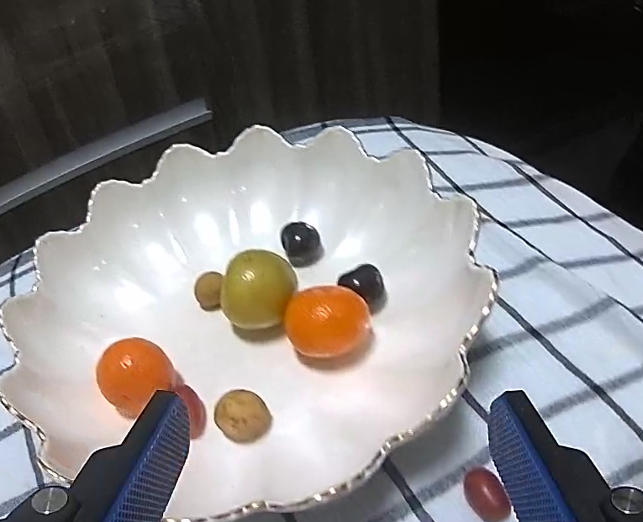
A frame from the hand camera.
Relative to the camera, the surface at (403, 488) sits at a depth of 24 cm.
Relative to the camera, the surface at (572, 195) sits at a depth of 37 cm.
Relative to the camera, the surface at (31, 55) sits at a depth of 54 cm.
